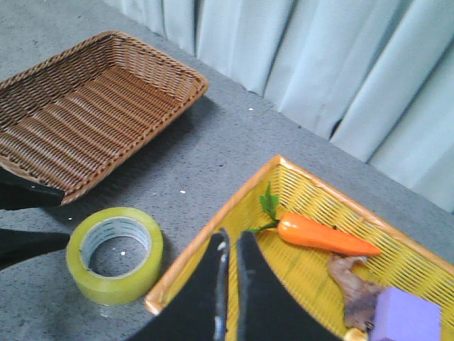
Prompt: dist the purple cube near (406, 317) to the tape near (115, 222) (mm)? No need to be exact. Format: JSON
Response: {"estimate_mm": 366}

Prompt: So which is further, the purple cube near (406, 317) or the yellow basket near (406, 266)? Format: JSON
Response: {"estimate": "yellow basket"}

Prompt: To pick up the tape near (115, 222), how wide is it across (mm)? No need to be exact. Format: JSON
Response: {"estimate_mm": 107}

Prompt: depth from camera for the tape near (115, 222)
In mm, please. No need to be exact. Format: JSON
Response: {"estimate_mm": 452}

